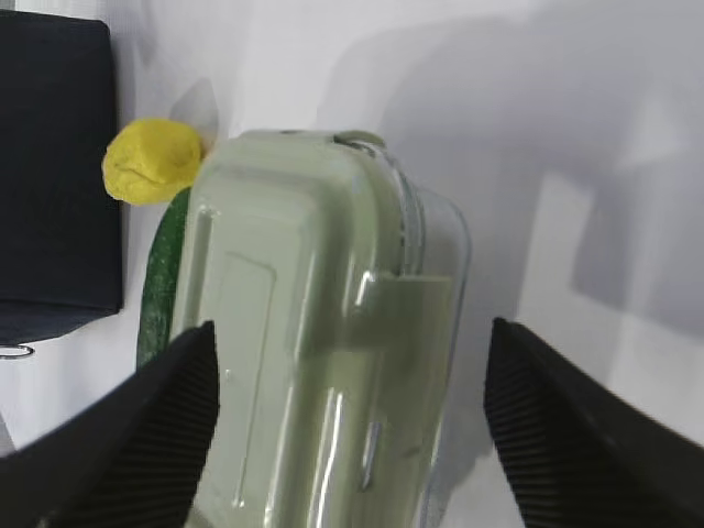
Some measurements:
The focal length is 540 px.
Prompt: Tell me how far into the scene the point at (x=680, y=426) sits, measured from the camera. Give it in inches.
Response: 5.1 in

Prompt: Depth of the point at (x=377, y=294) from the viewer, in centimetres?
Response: 13.0 cm

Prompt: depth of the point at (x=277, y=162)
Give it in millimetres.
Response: 157 mm

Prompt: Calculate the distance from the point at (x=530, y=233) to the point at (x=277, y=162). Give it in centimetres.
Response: 7.8 cm

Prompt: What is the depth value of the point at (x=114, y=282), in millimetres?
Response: 392 mm

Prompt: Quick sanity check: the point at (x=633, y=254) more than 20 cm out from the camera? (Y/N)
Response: N

